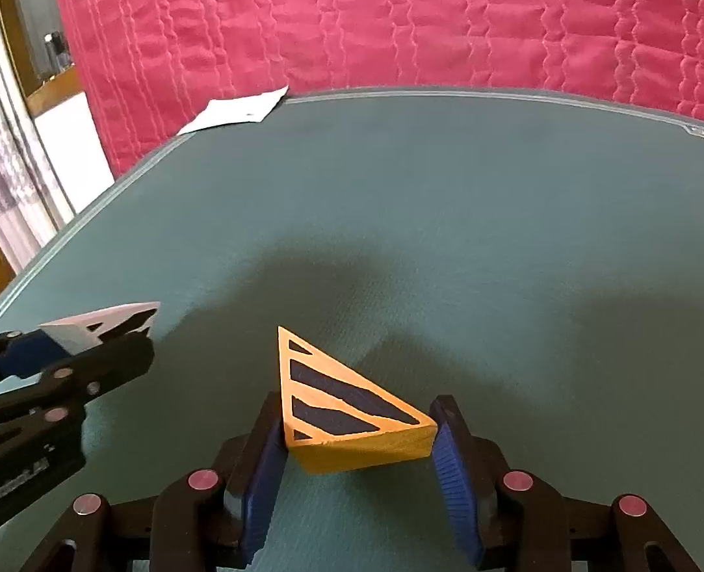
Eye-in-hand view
Which is nearer to us in this shot, pixel (475, 188) or pixel (156, 346)?
A. pixel (475, 188)
B. pixel (156, 346)
B
Which object lies further away from the lens, pixel (221, 164) or pixel (378, 548)?
A. pixel (221, 164)
B. pixel (378, 548)
A
Estimate depth: pixel (424, 162).
A. 0.303 m
B. 0.560 m
A
Between pixel (424, 162) and pixel (415, 186), what's the distance?
A. 0.038 m
B. 0.079 m
C. 0.018 m
A
How far away from the viewer does pixel (225, 288) sit?
A. 0.232 m
B. 0.380 m
A
